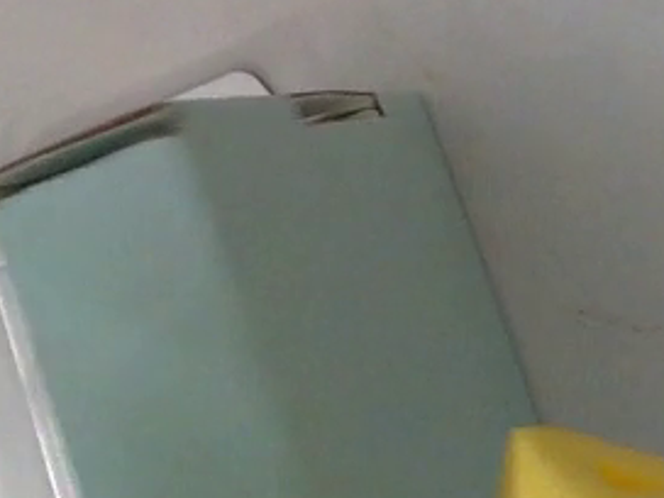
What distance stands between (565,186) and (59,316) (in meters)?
0.136

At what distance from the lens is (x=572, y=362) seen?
0.228 metres

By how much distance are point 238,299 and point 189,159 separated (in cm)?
1.7

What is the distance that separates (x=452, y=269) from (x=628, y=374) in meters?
0.049

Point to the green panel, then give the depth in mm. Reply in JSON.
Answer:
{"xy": [262, 394], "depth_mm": 111}

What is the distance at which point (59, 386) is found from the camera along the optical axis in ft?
0.381

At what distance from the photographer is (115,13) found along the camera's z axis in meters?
0.265

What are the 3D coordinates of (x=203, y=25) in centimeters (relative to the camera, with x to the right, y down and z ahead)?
(-3.5, -6.0, 25.3)

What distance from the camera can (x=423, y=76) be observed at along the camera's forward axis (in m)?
0.229

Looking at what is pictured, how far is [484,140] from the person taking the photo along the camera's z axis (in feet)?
0.741

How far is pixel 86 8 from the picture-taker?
27.0cm

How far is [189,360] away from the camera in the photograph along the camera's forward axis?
112 millimetres

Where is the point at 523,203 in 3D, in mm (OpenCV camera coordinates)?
(43, -11, 225)

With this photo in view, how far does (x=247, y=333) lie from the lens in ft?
0.363
